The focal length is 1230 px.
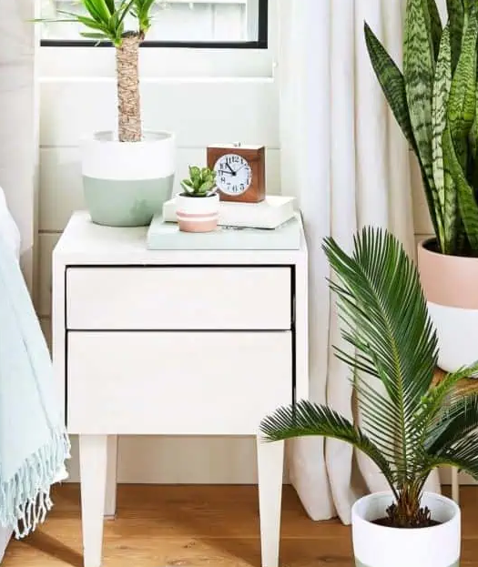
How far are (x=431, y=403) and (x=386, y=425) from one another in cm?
12

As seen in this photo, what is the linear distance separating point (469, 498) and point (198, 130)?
1075 mm

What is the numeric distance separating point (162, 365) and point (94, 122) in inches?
27.9

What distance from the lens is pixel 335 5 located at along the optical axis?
8.69ft

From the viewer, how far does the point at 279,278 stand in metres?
2.42

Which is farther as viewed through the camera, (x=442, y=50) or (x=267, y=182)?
(x=267, y=182)

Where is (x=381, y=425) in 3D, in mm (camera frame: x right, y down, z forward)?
(287, 287, 2485)

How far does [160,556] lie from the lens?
2.60 metres

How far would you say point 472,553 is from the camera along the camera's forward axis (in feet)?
8.58

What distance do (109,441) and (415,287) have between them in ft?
2.91

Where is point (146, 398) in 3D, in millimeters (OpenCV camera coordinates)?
(-184, 227, 2448)

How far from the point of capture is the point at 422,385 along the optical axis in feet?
7.38

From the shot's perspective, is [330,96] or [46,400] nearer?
[46,400]

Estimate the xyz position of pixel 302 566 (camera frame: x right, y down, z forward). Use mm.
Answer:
(132, 587, 2566)

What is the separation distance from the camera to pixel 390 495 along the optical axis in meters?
2.41

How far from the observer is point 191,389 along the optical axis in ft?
8.03

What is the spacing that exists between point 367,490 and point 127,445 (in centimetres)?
59

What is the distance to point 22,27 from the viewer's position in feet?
8.91

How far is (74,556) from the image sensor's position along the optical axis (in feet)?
8.58

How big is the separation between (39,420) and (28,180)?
73 centimetres

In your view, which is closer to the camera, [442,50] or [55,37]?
[442,50]
